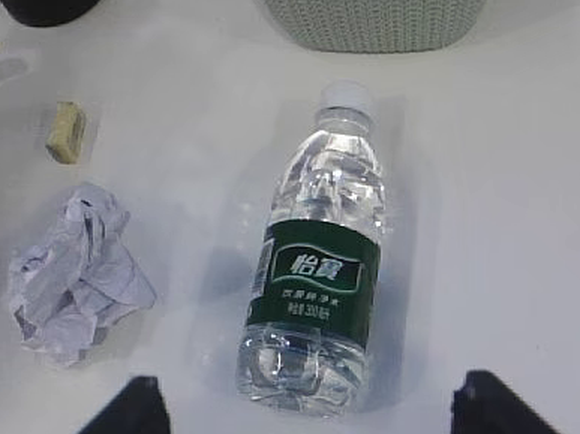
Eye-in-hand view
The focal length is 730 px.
nearer of the surface at [312, 321] and the surface at [457, 35] - The surface at [312, 321].
the surface at [231, 346] z distance from camera - 0.39 metres.
straight-line distance the surface at [312, 321] to the surface at [439, 280] - 0.09 metres.
